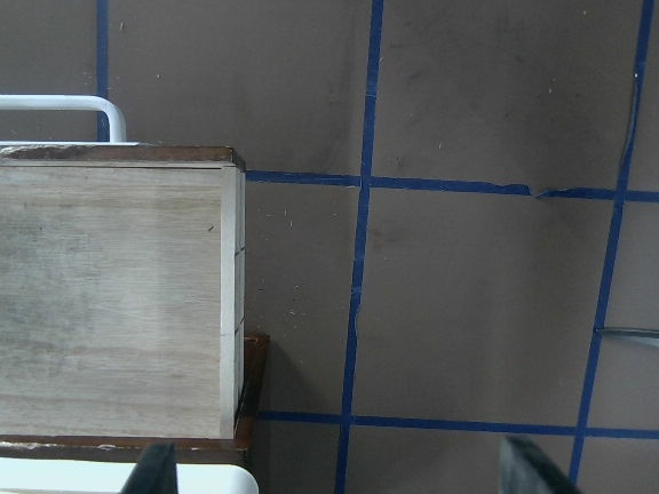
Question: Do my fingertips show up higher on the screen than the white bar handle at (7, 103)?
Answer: no

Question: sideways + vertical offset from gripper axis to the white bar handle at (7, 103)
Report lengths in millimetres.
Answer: left: 200 millimetres and up: 140 millimetres

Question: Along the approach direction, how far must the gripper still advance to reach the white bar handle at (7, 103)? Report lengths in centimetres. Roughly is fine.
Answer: 20 centimetres

